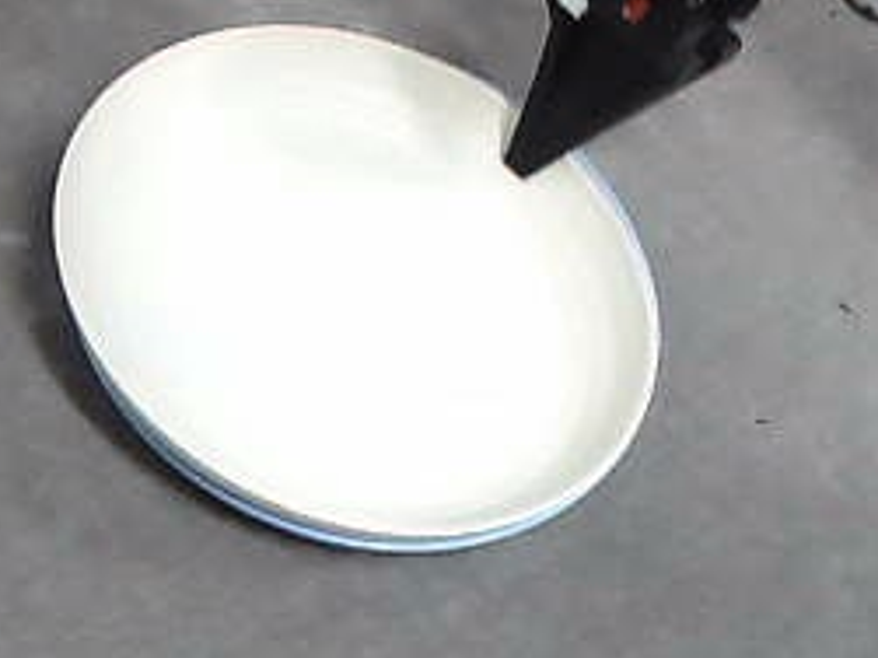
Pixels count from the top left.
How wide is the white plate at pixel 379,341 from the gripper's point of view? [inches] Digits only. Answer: 8.1
